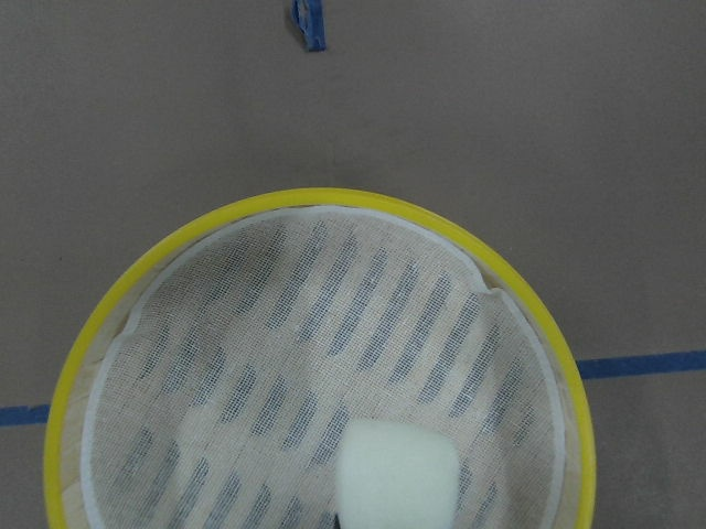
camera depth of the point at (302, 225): 23 cm
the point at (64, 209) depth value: 27 cm
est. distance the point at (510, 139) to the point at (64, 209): 23 cm
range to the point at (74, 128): 27 cm
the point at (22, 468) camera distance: 27 cm
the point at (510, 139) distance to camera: 26 cm
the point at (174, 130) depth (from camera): 27 cm
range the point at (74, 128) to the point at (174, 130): 5 cm
